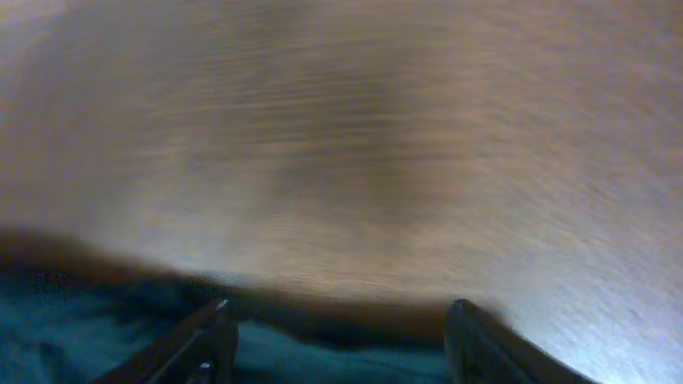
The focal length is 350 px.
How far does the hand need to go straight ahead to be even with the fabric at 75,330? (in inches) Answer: About 3.4 in.
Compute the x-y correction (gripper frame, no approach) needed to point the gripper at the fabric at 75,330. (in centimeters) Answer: Move the gripper 16.5 cm left and 9.7 cm down.
